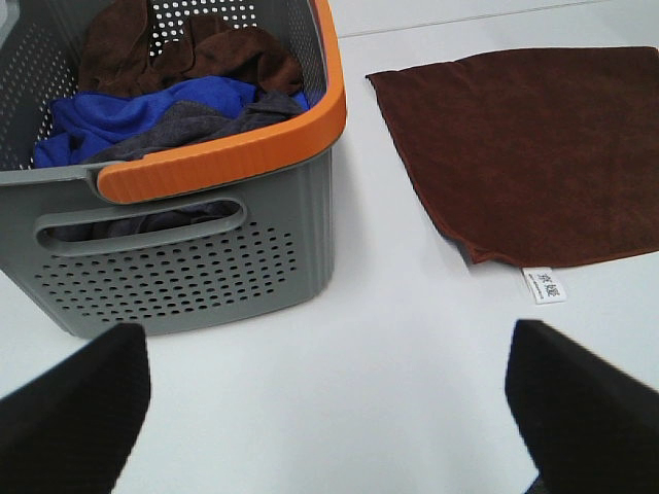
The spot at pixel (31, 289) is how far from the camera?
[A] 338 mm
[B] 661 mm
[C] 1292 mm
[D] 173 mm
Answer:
A
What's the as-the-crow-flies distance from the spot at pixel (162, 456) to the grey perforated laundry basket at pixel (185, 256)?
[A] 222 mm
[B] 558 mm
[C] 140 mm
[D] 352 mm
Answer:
C
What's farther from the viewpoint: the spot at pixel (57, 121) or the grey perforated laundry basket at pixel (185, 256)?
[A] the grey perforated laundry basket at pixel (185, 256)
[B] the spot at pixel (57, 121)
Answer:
B
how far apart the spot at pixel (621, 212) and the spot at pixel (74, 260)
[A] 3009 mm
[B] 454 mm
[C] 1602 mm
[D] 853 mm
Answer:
B
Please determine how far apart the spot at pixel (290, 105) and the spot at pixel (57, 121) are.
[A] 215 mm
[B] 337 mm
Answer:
A
